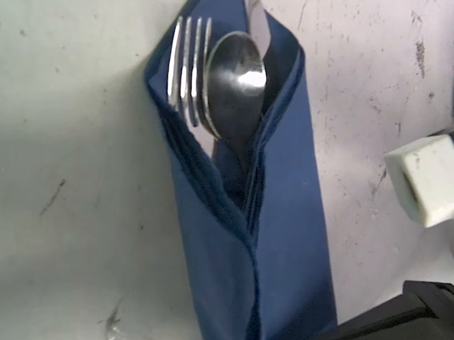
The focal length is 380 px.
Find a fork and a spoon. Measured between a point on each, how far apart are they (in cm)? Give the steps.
Fork: pixel (189, 52), depth ≈ 15.8 cm
Spoon: pixel (233, 72), depth ≈ 16.5 cm
Gap across the image ≈ 1.9 cm
Depth gap = 16.5 - 15.8 = 0.7 cm
Total distance = √(gap across the image² + depth gap²) = √(1.9² + 0.7²) = 2.0 cm
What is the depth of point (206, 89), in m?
0.157
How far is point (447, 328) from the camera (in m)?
0.149
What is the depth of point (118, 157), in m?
0.141
